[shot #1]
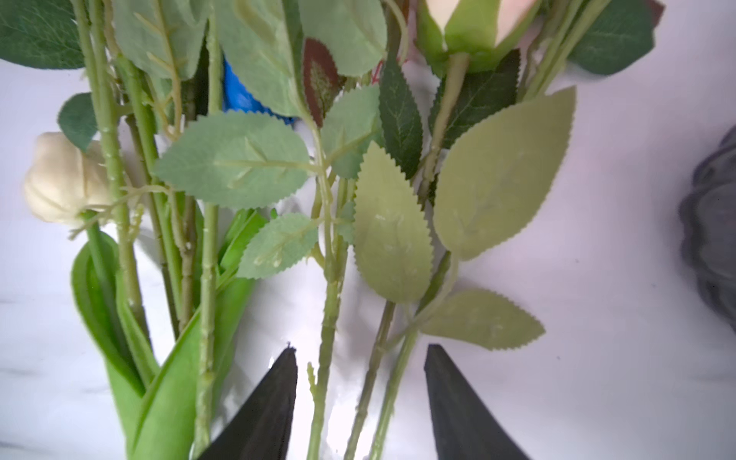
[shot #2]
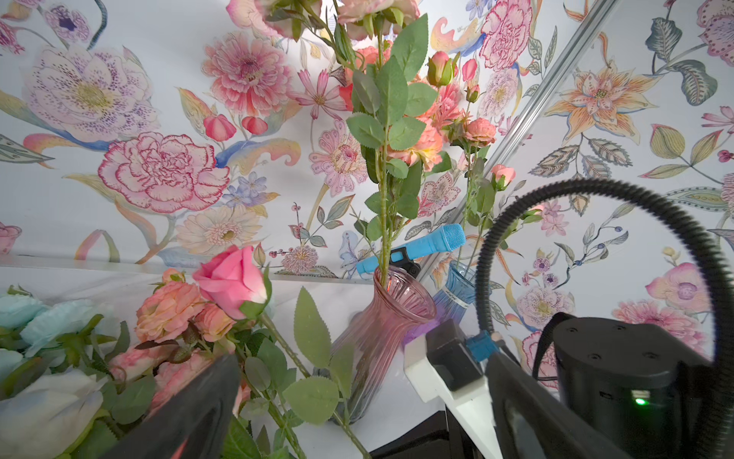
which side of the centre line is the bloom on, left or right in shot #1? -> Left
